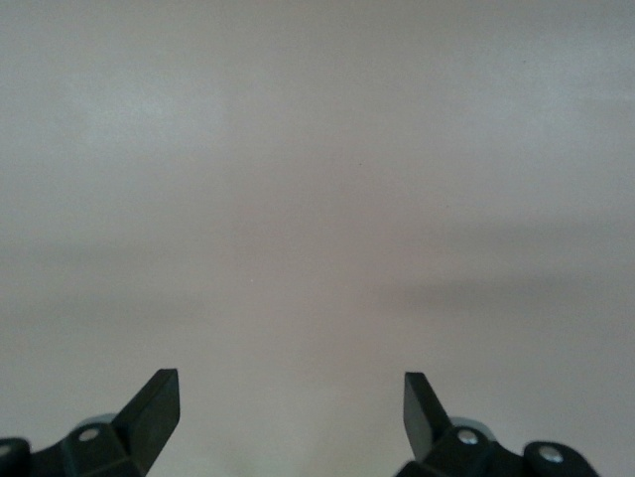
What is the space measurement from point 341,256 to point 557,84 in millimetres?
346

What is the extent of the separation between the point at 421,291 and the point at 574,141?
0.275 meters

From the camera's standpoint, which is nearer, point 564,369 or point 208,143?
point 208,143

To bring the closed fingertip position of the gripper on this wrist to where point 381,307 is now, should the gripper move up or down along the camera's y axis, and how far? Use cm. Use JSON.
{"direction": "down", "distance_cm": 3.6}

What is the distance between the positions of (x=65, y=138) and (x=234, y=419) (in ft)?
1.540

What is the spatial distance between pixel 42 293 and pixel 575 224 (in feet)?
2.480

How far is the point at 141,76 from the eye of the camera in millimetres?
486

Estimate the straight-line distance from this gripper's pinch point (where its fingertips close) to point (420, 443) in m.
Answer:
0.059

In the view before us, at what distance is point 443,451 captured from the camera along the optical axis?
100mm

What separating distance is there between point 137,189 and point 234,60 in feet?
0.702

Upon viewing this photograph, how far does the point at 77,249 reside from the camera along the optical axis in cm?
53.9

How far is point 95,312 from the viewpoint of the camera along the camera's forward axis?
56.0 cm

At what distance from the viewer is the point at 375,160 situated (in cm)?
50.0

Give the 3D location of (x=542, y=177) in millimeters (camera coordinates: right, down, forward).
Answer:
(290, -82, 497)

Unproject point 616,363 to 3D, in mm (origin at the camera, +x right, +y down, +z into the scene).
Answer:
(425, 176, 545)

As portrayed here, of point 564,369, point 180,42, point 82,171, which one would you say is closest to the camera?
point 180,42

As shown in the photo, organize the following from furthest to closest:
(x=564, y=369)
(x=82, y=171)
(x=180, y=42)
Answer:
(x=564, y=369) → (x=82, y=171) → (x=180, y=42)

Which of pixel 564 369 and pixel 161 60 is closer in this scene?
pixel 161 60

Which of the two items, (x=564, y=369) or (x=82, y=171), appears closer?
(x=82, y=171)

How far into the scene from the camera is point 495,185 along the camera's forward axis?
0.501m

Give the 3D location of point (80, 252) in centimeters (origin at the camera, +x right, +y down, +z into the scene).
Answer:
(-33.9, 1.8, 54.0)

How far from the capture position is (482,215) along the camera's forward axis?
1.674 feet

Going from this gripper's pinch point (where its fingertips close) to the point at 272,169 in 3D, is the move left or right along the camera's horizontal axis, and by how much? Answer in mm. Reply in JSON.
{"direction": "left", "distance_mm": 52}

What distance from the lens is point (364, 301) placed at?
21.35 inches

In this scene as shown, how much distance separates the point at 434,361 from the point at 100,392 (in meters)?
0.510

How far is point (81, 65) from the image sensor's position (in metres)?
0.485

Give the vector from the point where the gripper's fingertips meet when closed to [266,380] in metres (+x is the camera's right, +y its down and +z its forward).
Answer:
(-0.070, 0.150, 0.411)
